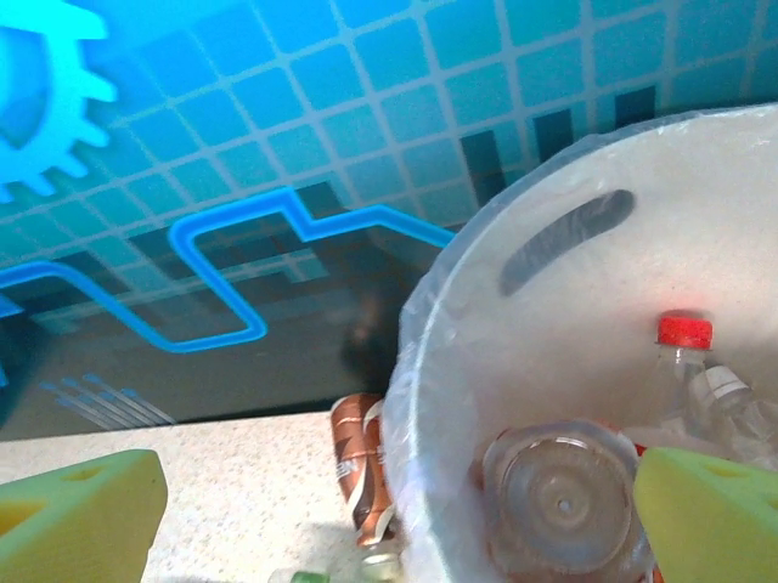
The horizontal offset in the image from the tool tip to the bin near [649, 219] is 13.9 cm to the right.
